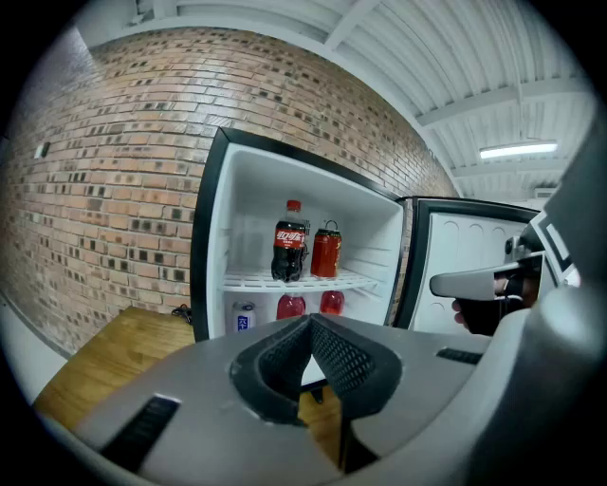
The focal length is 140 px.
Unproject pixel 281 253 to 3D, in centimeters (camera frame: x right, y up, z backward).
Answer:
(-4.5, -2.2, -26.8)

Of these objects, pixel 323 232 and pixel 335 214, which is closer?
pixel 323 232

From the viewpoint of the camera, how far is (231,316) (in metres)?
0.265

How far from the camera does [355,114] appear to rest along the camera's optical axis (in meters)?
0.726

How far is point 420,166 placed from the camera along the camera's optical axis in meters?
1.135

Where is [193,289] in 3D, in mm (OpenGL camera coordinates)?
(-136, -58, -145)

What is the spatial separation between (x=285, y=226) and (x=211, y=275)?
0.153 meters

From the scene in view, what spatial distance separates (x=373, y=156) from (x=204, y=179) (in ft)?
3.343

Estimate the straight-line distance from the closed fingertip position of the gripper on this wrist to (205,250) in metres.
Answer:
0.138

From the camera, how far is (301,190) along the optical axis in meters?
0.291

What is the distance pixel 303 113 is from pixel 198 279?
83.4cm

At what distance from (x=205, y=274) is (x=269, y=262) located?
238 mm

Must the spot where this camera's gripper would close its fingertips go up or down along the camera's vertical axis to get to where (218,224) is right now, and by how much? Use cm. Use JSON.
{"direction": "up", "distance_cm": 7.5}

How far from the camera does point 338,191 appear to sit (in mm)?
268

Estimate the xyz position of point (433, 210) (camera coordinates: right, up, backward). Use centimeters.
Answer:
(28.0, 7.0, -24.5)

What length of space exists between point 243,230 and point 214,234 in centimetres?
20.8

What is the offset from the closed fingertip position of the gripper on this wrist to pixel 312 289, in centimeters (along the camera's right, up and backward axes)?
(0.6, -3.6, -15.0)

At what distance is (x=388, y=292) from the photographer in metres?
0.313

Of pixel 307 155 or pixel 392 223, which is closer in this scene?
pixel 307 155

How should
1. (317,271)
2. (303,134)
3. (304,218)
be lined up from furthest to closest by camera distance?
(303,134)
(304,218)
(317,271)

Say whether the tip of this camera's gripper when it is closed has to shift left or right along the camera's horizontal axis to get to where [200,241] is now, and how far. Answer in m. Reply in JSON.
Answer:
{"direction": "left", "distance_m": 0.130}

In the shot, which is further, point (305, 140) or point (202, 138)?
point (305, 140)

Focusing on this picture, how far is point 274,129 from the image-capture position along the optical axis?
539mm

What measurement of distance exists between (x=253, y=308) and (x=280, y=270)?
0.108 meters

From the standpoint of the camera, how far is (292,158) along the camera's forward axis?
0.613 feet

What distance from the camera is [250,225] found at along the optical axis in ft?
1.181

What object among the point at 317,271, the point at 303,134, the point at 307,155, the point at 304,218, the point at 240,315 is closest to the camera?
the point at 307,155
